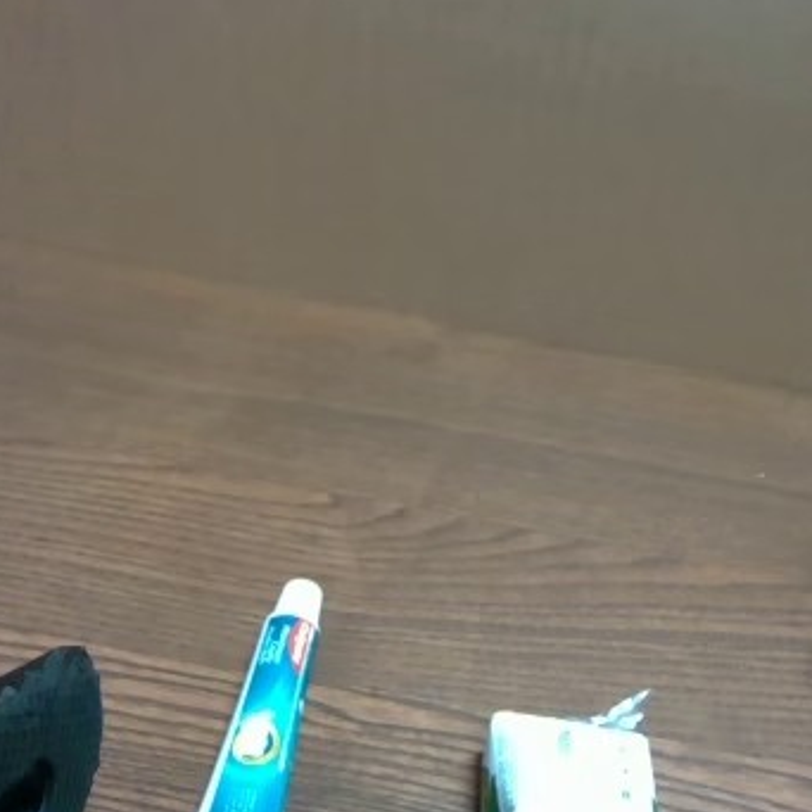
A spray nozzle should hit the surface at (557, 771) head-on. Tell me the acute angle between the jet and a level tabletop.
89 deg
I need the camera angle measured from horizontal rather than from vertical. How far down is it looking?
30 deg
